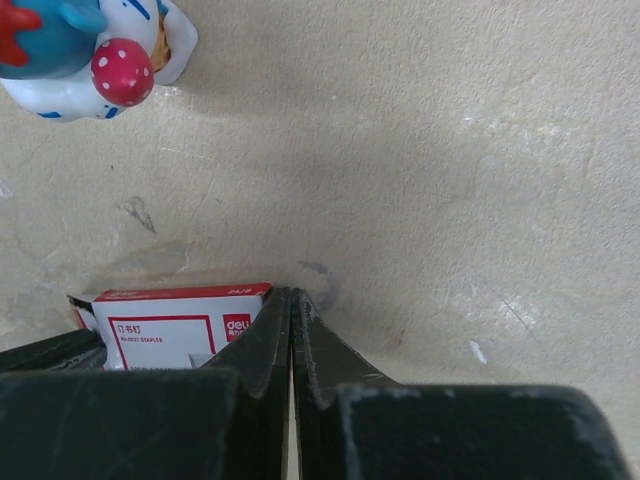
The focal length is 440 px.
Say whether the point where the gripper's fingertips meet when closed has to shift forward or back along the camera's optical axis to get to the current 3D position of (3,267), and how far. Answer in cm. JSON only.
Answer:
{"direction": "forward", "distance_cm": 2.0}

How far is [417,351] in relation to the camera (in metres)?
0.151

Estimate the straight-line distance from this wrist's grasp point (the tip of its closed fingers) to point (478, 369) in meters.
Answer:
0.066

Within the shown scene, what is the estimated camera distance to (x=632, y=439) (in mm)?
149

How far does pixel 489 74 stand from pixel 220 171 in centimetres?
8.5

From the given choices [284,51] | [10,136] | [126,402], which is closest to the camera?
[126,402]

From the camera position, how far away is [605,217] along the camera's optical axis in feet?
0.423

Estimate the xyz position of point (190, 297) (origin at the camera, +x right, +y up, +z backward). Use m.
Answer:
(-0.045, -0.020, -0.147)

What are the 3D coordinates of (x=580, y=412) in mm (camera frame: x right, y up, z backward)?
(19, -13, -33)

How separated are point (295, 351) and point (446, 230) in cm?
6.8

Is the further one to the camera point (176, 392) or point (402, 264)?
point (402, 264)

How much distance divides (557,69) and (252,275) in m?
0.110

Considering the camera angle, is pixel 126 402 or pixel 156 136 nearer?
pixel 126 402

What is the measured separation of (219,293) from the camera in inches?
5.75

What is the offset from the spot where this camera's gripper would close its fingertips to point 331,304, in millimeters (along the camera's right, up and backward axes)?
(14, 6, -3)

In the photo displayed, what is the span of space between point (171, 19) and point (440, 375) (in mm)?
140

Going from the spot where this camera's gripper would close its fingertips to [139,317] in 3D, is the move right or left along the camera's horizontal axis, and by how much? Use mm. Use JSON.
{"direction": "left", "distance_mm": 54}

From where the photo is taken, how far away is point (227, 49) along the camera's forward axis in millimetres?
130

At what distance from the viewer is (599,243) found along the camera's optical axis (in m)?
0.131

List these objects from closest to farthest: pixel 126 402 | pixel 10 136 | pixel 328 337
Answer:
pixel 126 402, pixel 328 337, pixel 10 136

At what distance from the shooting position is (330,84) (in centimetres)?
12.9

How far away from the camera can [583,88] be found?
0.120 meters

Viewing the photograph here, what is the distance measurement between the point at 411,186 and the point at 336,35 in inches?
1.93

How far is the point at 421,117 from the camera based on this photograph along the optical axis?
128mm

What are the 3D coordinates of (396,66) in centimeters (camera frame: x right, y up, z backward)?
(2.1, 4.9, -12.5)

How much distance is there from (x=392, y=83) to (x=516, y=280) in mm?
71

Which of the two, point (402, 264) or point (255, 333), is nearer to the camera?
point (255, 333)
